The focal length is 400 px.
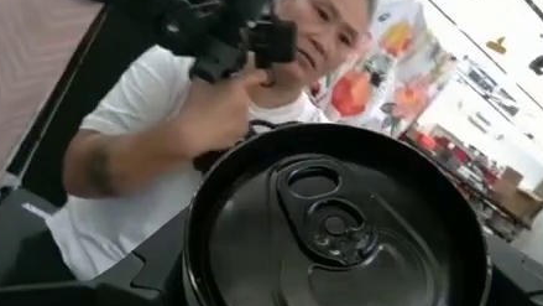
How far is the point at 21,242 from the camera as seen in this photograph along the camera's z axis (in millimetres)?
643

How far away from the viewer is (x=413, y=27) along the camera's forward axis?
1.59m

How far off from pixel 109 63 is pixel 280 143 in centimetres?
149.6

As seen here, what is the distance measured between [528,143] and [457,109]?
69.1 centimetres

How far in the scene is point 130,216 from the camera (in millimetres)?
595

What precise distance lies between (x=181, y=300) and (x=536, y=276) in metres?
0.07

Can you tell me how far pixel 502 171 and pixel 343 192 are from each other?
3.74 metres

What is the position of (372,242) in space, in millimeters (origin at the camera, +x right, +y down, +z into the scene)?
(21, 18, 81)

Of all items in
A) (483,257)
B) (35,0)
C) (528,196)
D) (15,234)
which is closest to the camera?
(483,257)

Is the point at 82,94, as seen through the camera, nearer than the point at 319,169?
No

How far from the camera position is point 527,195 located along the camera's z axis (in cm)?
326.9

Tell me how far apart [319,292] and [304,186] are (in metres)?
0.03

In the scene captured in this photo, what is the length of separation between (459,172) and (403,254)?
139.76 inches

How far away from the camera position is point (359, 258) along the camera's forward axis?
0.258ft

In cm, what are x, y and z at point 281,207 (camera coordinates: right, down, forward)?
(0.2, 1.2, 8.7)

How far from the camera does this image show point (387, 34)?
156.0cm

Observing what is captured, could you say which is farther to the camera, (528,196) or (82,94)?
(528,196)

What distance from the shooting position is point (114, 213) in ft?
1.97

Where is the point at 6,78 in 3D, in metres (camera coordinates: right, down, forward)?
(-0.578, -0.162, 0.890)

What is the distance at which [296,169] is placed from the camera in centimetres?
9.2

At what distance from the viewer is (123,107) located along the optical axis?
0.60 meters

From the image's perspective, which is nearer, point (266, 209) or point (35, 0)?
point (266, 209)

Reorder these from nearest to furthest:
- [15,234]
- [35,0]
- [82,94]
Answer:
1. [15,234]
2. [35,0]
3. [82,94]
